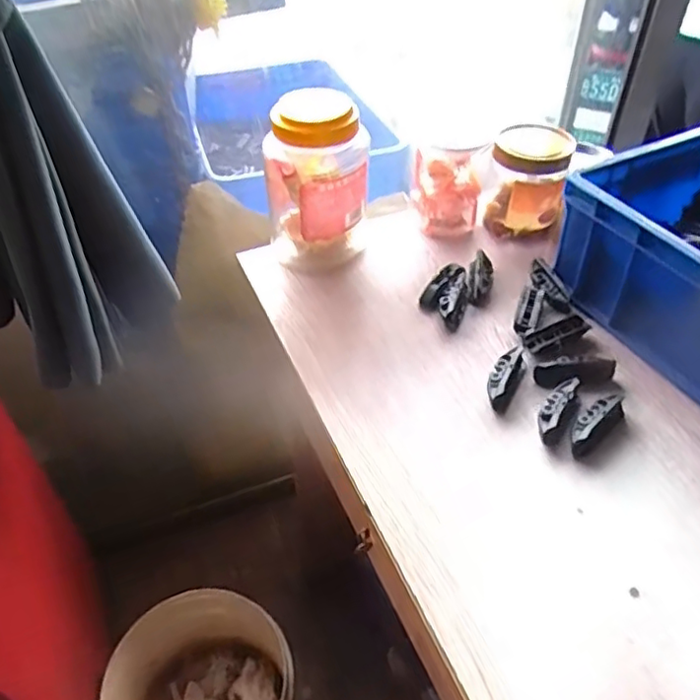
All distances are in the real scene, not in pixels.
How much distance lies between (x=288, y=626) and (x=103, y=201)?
828 mm

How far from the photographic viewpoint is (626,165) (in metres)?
0.610

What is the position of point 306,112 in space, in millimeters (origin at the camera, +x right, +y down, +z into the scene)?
(-46, -246, 637)

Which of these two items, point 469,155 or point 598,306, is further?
point 469,155

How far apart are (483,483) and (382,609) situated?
2.370 ft

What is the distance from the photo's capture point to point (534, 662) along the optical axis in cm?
40.1

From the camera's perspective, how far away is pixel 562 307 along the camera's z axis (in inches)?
24.52

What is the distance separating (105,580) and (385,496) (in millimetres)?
1018

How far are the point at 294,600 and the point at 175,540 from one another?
29.5cm

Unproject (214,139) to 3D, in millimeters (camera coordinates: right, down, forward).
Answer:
(-331, -514, 1491)

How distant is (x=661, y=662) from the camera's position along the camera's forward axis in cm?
39.4

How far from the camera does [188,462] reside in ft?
4.149

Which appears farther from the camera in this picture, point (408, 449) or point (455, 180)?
point (455, 180)

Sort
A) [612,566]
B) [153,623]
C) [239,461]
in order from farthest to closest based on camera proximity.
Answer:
1. [239,461]
2. [153,623]
3. [612,566]

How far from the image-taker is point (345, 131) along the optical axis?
604 millimetres

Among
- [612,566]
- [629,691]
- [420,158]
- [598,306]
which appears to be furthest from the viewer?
[420,158]

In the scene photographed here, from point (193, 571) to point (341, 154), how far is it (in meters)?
0.928

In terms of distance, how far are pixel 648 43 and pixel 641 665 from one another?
2.797ft

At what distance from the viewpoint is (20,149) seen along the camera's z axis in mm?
594

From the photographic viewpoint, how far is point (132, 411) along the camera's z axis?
1204 millimetres

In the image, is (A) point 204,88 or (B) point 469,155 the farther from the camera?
(A) point 204,88

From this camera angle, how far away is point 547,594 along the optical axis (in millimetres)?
430

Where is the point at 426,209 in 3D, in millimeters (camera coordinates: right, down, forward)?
(87, -160, 705)
